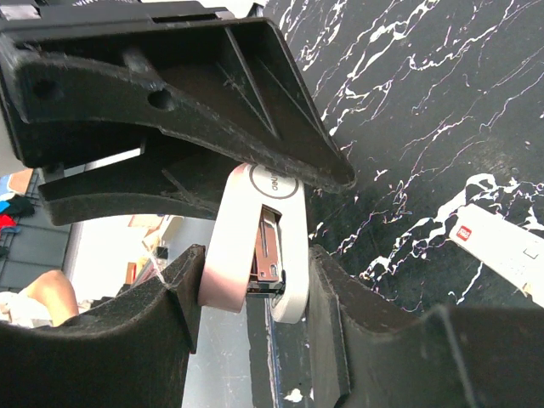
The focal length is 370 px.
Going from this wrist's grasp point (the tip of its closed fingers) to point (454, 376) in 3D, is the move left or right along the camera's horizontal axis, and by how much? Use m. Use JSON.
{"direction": "right", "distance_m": 0.026}

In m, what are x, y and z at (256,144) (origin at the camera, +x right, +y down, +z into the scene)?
(-0.006, -0.022, 0.136)

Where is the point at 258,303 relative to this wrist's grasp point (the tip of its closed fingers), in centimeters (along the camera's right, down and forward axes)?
(-1.0, 10.8, 32.1)

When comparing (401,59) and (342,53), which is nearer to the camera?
(401,59)

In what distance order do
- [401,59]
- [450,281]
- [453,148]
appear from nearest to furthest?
[450,281], [453,148], [401,59]

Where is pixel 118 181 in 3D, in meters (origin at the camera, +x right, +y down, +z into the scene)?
(-0.068, -0.010, 0.162)

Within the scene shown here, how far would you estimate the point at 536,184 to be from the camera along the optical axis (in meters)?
0.222

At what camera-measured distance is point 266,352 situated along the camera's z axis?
1.414 feet

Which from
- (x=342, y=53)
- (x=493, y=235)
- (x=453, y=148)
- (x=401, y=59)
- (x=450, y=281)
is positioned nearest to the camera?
(x=493, y=235)

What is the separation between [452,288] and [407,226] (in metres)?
0.063

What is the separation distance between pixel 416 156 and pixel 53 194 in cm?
26.4

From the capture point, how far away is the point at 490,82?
0.863 feet

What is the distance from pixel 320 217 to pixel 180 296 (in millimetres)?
308

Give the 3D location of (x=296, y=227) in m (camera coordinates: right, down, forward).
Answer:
(0.009, 0.009, 0.140)

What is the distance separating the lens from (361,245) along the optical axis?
1.111ft

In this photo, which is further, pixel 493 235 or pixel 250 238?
pixel 493 235

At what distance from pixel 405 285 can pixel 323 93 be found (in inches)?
10.34

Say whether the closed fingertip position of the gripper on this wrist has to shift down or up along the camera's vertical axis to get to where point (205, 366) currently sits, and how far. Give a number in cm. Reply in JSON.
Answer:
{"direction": "down", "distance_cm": 23.5}

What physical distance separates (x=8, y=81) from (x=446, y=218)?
0.872ft

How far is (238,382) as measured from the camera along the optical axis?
0.472m

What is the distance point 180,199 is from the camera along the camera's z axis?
16.7 centimetres

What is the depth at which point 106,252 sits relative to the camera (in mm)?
2343

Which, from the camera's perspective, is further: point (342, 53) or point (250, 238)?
point (342, 53)

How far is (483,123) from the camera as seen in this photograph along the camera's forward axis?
262 mm

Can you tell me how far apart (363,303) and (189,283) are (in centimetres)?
5.8

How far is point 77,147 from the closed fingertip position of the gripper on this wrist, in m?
0.086

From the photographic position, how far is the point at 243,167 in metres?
0.148
